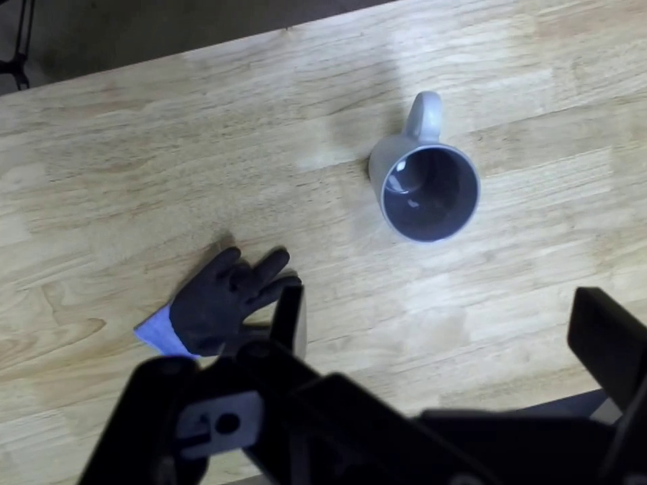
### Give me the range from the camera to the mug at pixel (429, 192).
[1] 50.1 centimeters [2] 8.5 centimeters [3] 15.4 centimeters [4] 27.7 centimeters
1

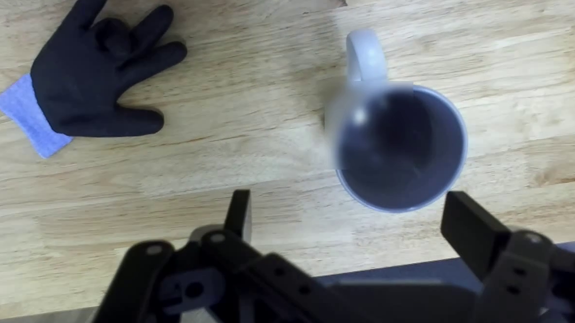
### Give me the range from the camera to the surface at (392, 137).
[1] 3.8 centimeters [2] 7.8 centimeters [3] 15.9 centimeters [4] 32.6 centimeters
4

